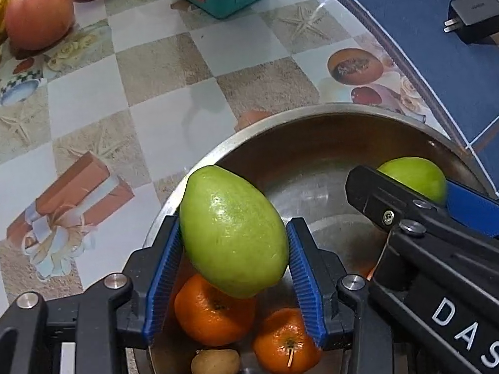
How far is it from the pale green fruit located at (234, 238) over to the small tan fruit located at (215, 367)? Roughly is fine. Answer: 3 inches.
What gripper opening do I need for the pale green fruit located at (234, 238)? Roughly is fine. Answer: 2 inches.
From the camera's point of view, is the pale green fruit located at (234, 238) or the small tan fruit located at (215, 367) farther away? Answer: The small tan fruit.
